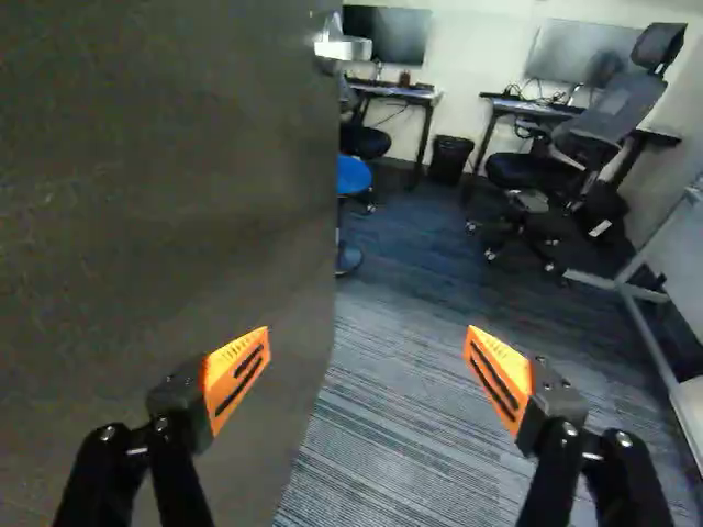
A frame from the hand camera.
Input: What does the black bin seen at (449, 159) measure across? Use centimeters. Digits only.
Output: 31.2
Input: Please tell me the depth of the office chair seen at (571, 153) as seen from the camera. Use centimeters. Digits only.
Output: 144.7
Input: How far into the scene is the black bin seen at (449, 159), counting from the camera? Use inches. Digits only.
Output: 97.8
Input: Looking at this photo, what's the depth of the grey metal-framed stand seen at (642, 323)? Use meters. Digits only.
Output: 1.241
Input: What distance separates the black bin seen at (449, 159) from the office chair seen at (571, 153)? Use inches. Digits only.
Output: 45.9
